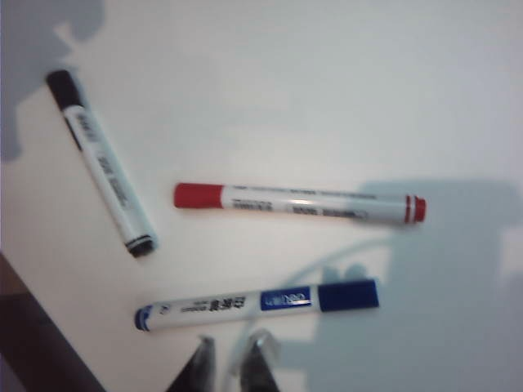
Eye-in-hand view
Is the blue marker at (346,296) less than 20 cm away from the gripper tips or not?
yes
I need to know whether the red marker at (407,208) is less than 31 cm from the hand's fingertips.
yes
